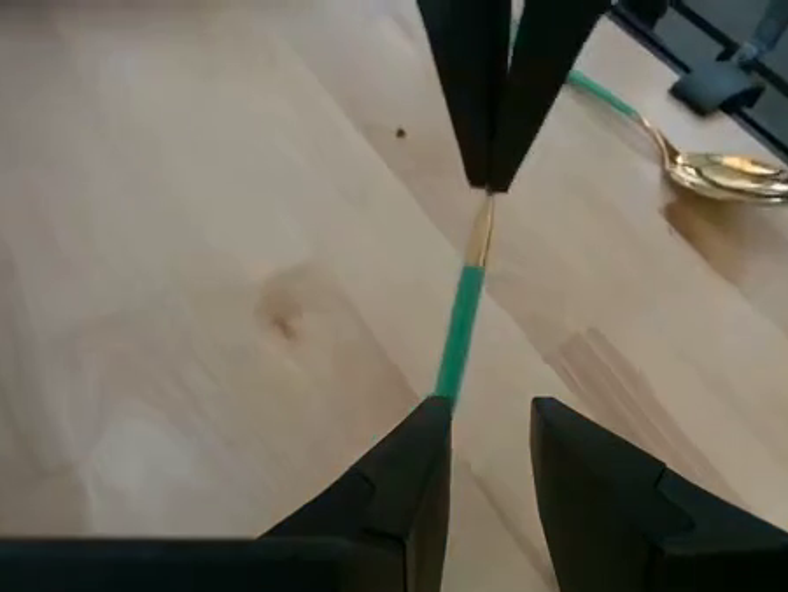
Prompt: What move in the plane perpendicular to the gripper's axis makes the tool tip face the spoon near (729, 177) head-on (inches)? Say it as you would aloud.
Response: Right: four inches, up: one inch.

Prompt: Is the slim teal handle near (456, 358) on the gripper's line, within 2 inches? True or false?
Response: True.

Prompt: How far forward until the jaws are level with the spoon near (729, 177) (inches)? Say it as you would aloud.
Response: Six inches.

